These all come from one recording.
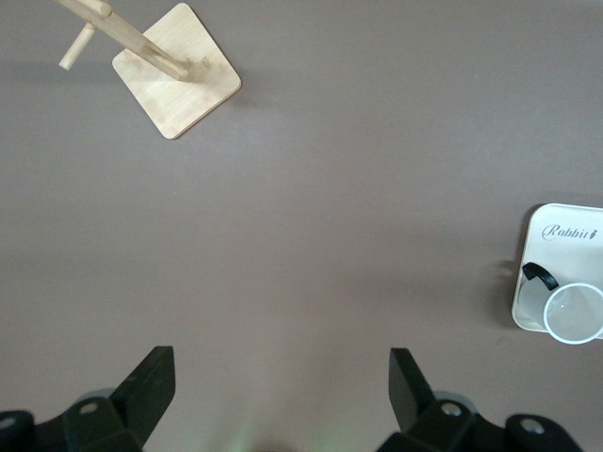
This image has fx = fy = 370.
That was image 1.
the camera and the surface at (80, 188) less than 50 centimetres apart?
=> no
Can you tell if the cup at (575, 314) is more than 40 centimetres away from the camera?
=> yes
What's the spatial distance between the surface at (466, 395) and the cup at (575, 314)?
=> approx. 23.1 centimetres
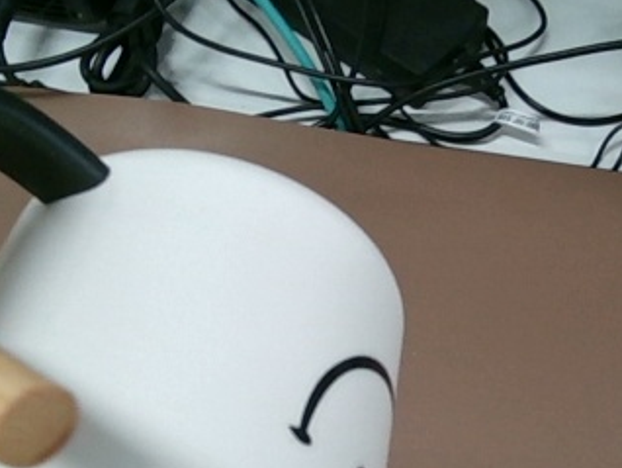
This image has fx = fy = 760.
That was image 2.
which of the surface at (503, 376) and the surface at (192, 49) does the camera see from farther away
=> the surface at (192, 49)
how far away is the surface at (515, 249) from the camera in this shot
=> approx. 46.5 centimetres
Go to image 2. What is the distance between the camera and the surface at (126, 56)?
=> approx. 52.5 centimetres
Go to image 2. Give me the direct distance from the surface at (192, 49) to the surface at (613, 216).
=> approx. 30.5 centimetres
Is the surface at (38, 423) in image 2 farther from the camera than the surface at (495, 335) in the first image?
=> no
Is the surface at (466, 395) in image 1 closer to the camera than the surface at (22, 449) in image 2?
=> no
